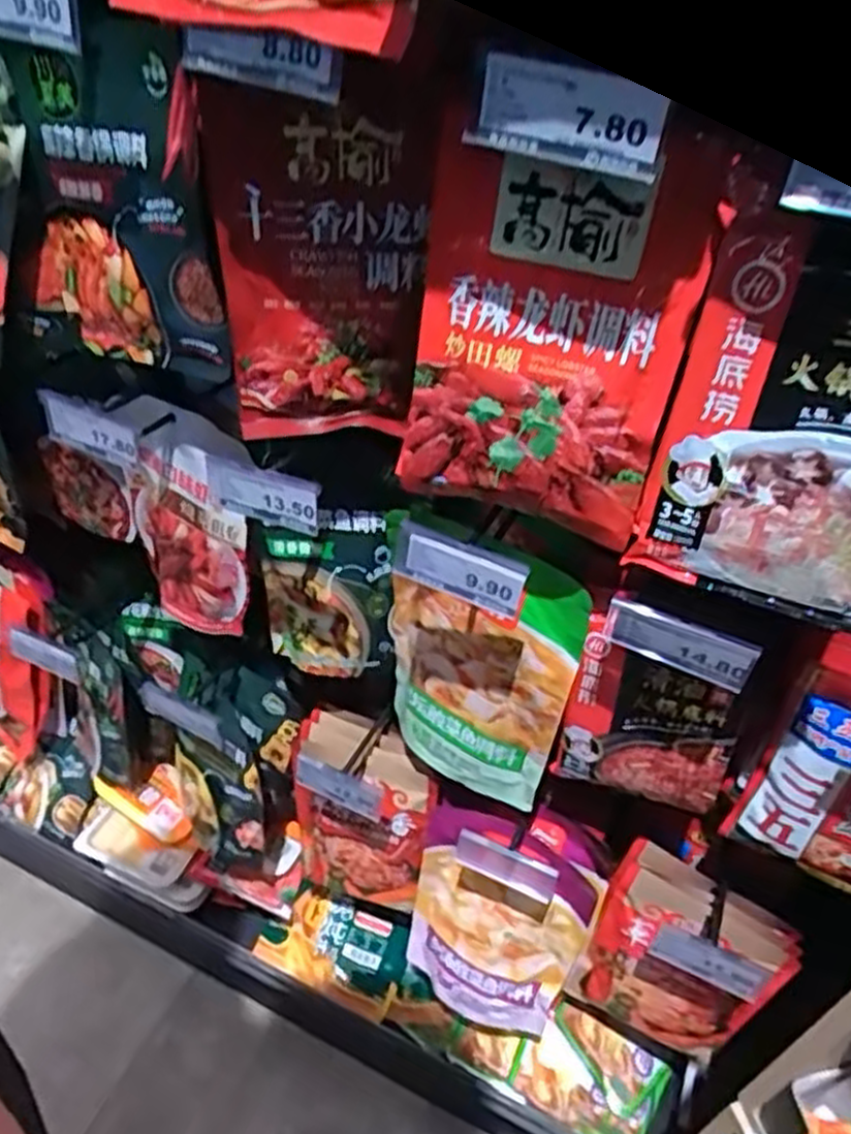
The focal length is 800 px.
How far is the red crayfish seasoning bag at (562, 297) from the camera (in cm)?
50.8
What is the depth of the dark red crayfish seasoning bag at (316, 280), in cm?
57.6
